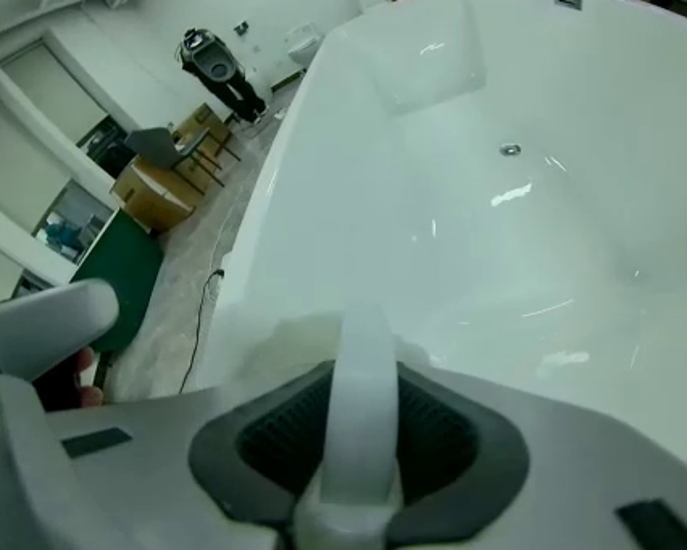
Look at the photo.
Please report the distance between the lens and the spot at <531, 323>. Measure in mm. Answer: 416 mm
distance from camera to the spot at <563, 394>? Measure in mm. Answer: 332 mm
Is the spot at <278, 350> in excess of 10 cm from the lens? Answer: yes
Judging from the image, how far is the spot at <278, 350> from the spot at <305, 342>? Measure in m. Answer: 0.029 m
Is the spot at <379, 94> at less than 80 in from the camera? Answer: yes
